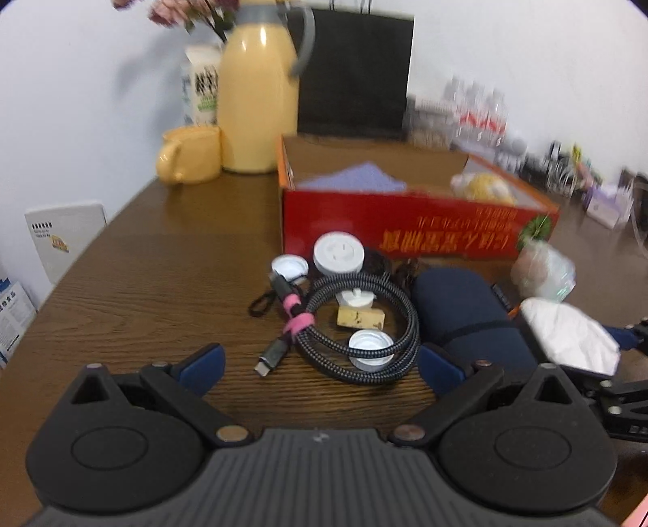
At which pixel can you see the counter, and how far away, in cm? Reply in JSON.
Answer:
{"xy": [154, 284], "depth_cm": 23.9}

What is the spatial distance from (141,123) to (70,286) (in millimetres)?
602

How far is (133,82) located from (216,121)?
0.351m

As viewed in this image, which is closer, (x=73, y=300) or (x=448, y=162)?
(x=73, y=300)

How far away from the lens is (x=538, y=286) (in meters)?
0.212

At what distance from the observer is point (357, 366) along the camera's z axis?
184 millimetres

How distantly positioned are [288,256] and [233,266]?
52 millimetres

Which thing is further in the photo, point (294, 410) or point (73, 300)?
point (73, 300)

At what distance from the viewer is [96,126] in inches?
23.35

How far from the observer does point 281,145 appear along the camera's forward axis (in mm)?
346

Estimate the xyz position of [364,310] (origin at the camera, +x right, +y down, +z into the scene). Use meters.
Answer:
(0.029, 0.027, 0.205)

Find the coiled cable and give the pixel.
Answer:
(357,324)

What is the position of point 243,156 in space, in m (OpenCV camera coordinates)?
(-0.127, -0.185, 0.455)

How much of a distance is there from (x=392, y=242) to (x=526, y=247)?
0.132 metres

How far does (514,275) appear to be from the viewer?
24.5cm

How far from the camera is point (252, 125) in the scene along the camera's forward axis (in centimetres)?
42.7

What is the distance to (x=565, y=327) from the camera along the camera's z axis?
0.587 ft

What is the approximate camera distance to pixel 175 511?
0.111 ft

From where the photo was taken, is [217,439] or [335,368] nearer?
[217,439]

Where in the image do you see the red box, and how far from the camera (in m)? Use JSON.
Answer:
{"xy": [405, 227], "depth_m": 0.263}
